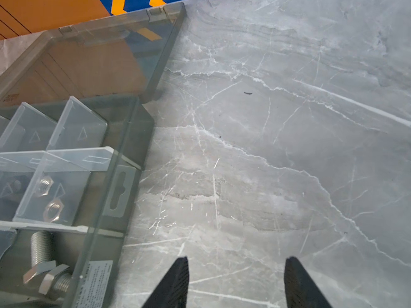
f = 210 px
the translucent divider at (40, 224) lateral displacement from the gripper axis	Left by 157 millimeters
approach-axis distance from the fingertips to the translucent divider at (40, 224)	66 millimeters
